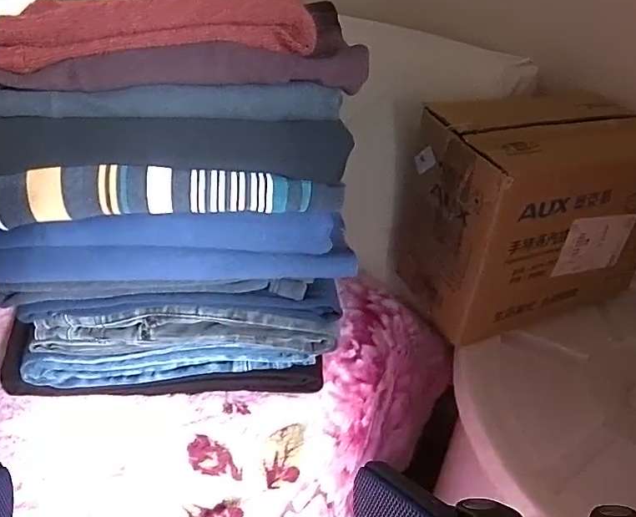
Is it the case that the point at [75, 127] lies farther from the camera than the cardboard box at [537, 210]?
No
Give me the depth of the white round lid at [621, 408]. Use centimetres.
65.4 centimetres
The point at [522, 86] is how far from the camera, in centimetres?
75.7 centimetres
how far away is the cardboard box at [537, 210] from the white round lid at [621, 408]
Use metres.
0.265 metres
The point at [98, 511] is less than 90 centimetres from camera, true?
Yes
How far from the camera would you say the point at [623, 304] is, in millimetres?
796 millimetres
